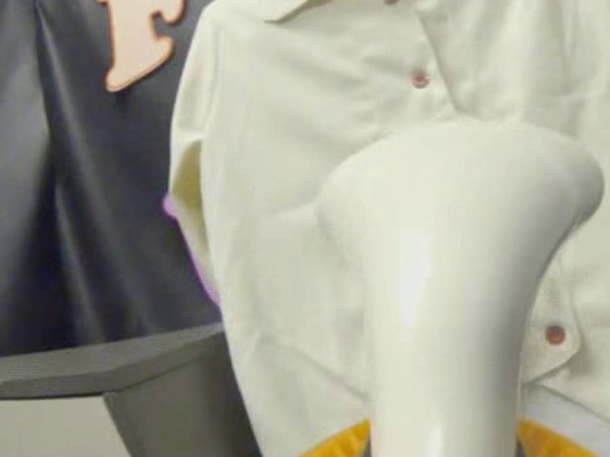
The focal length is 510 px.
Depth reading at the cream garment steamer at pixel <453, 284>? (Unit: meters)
Looks like 0.119 meters.

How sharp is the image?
Somewhat soft and blurry

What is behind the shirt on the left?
A dark, draped cloth or sheet is behind it on the left.

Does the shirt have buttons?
Yes, it does.

